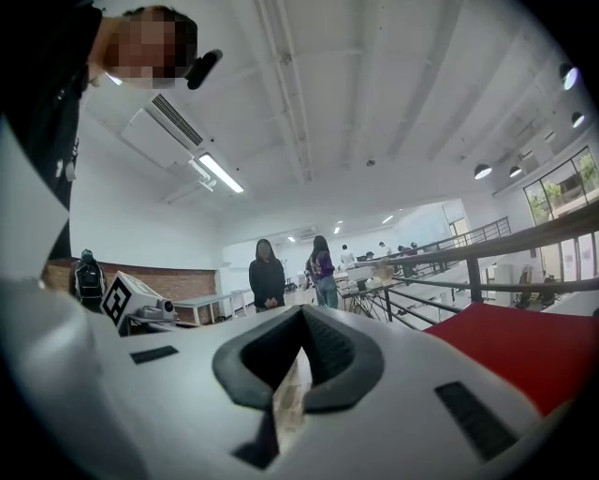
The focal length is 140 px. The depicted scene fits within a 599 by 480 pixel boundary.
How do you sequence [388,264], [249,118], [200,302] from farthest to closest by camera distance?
[200,302]
[249,118]
[388,264]

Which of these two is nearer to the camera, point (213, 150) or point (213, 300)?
point (213, 150)

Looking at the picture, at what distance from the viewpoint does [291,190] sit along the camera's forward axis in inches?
152.78

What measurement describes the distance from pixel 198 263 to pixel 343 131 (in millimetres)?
4554

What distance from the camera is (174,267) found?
2349mm

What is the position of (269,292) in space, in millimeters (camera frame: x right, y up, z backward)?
(-407, -719, -1713)

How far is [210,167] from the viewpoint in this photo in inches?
75.76

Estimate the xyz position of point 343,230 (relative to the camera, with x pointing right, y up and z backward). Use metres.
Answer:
(1.715, 0.237, -5.423)

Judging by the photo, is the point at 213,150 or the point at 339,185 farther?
the point at 339,185

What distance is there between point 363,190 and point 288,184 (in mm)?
2134

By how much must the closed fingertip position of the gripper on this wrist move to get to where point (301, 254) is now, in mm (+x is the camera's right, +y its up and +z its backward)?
(55, -732, -5832)

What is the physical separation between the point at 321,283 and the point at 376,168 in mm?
3661

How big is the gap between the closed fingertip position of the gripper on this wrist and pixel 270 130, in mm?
2892

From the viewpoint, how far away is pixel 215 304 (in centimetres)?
330.3

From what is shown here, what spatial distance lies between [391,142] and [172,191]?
17.660 ft

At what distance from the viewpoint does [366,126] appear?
226.8cm

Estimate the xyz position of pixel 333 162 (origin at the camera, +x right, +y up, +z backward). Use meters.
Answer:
(0.840, 1.872, -3.294)

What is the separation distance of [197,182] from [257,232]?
2154 mm

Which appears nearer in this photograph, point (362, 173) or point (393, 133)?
point (393, 133)

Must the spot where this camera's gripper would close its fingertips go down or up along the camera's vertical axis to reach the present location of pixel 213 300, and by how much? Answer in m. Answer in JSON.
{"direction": "down", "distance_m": 1.311}

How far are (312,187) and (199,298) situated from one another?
157.21 inches

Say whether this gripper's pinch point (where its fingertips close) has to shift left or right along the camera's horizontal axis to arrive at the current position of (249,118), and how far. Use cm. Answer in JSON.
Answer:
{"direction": "left", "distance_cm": 83.4}

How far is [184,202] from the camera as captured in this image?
287.2 centimetres

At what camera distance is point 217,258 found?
379.7 cm

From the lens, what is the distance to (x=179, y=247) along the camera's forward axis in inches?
100.89

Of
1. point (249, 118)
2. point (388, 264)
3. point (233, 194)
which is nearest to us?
point (388, 264)

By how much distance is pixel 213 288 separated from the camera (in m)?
3.457
